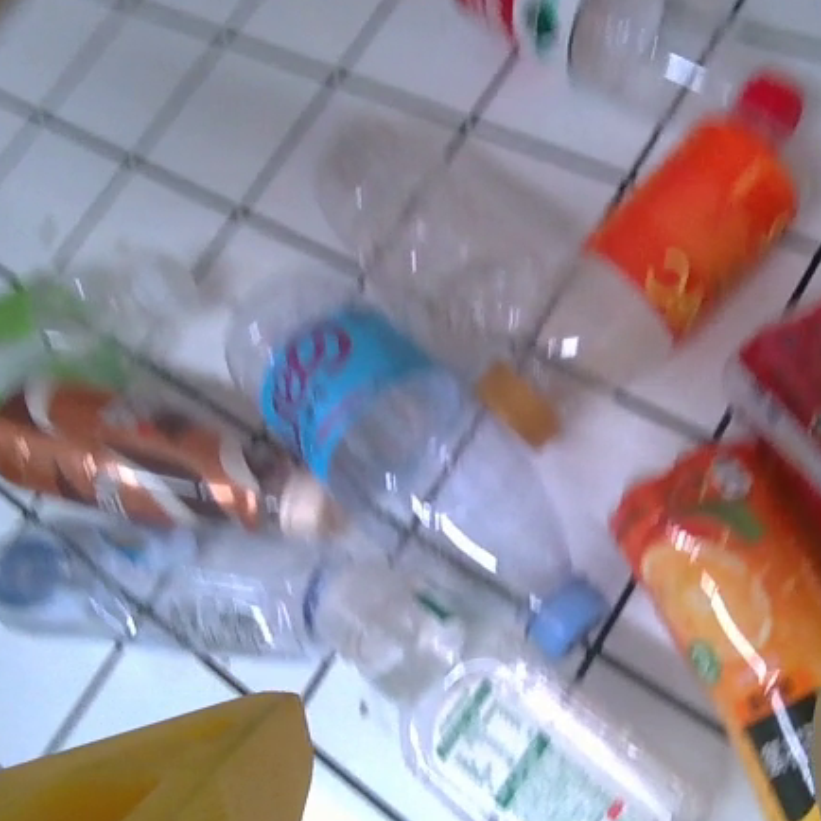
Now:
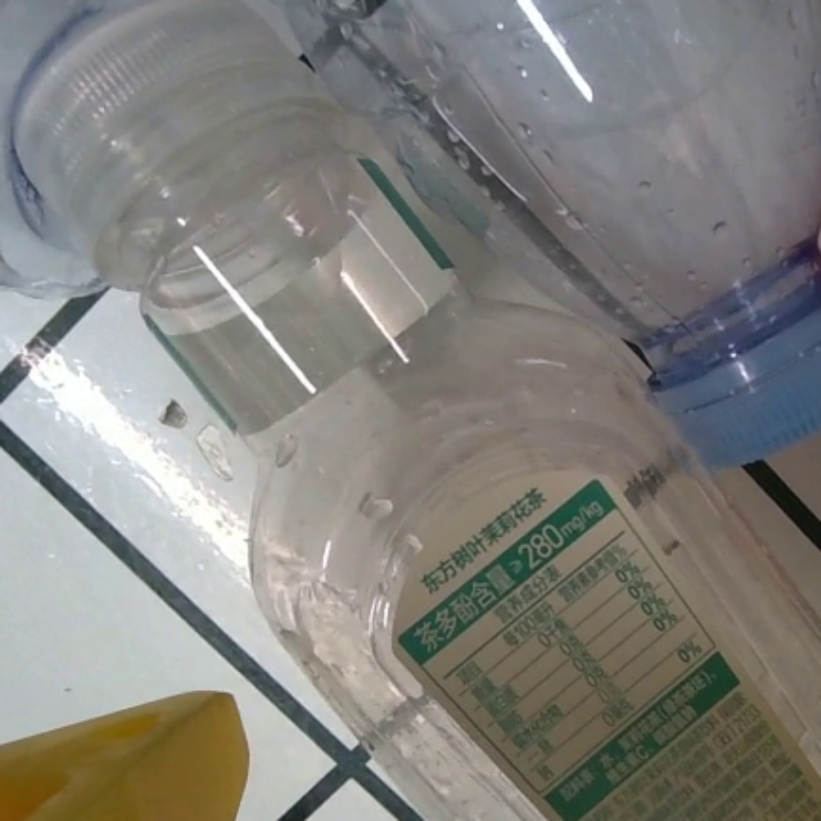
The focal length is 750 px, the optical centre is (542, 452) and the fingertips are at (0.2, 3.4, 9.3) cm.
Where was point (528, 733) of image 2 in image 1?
[483, 775]
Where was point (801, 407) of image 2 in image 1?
[570, 625]
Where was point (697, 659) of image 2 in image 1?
[533, 735]
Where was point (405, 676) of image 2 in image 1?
[440, 769]
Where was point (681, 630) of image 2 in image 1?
[526, 726]
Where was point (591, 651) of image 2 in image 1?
[496, 742]
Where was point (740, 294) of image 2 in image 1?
[543, 588]
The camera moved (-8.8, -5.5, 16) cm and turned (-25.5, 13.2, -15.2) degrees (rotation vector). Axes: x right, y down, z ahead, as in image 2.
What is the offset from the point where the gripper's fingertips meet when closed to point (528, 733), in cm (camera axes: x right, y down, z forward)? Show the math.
Match in image 1: (483, 775)
Lens distortion: small
Corrected for the turn = (483, 775) rotated by (25.5, -13.2, 15.2) degrees = (275, 384)
Shift in y = 384 - 733 = -349 px
Pixels from centre = 384 - 452 = -68 px
Depth = (focal length × move down - pixels from centre × move ahead) / shift = (750 × (-5.5) - (-68) × 16) / (-349) = (-4125 - (-1088)) / (-349) = -3037 / (-349) = 8.7 cm
Right of the camera = (x - centre x) × depth / focal length = (528 - 542) × 8.7 / 750 = -0.2 cm
Down from the camera = (y - centre y) × depth / focal length = (733 - 452) × 8.7 / 750 = 3.3 cm
From the fingertips = (right, down, depth) - fingertips = (-0.2, 3.3, 8.7) - (0.2, 3.4, 9.3) = (-0.4, -0.1, -0.6) cm
Between the fingers? yes
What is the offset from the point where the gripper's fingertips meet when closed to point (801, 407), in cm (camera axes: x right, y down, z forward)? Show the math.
Match in image 1: (570, 625)
Lens distortion: small
Corrected for the turn = (570, 625) rotated by (25.5, -13.2, 15.2) degrees = (392, 266)
Shift in x = 392 - 801 = -409 px
Pixels from centre = 392 - 542 = -150 px
Depth = (focal length × move right - pixels from centre × move ahead) / shift = (750 × (-8.8) - (-150) × 16) / (-409) = (-6600 - (-2400)) / (-409) = -4200 / (-409) = 10.3 cm
Right of the camera = (x - centre x) × depth / focal length = (801 - 542) × 10.3 / 750 = 3.6 cm
Down from the camera = (y - centre y) × depth / focal length = (407 - 452) × 10.3 / 750 = -0.6 cm
From the fingertips = (right, down, depth) - fingertips = (3.6, -0.6, 10.3) - (0.2, 3.4, 9.3) = (3.4, -4.0, 1.0) cm
Between the fingers? no
